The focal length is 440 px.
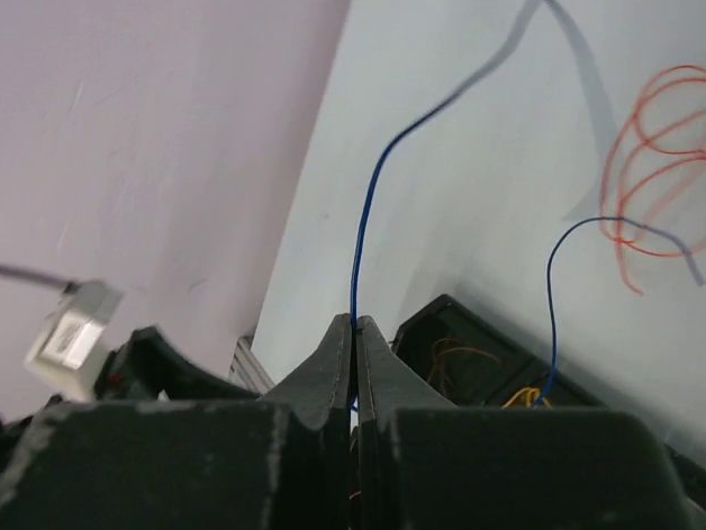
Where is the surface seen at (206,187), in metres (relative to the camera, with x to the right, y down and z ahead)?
(-0.243, -0.128, 0.730)

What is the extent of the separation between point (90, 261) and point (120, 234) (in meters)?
0.061

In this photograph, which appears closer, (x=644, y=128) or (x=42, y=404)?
(x=644, y=128)

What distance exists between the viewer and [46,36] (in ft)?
1.746

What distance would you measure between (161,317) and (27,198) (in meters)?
0.288

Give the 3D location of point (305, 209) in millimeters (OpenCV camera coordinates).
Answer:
(-81, -93, 747)

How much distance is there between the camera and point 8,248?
609 millimetres

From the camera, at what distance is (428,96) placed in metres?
0.547

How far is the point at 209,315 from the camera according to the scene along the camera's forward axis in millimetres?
851

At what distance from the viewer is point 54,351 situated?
24.9 cm

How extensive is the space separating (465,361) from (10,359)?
0.686 meters

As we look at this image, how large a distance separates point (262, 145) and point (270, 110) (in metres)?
0.059

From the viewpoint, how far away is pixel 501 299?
459 millimetres

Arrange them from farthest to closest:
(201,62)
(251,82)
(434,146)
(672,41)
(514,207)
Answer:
(251,82) > (201,62) > (434,146) > (514,207) > (672,41)

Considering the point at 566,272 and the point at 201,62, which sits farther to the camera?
the point at 201,62

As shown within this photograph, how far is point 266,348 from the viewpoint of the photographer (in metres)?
0.828

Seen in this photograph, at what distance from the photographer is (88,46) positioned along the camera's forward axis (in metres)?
0.558

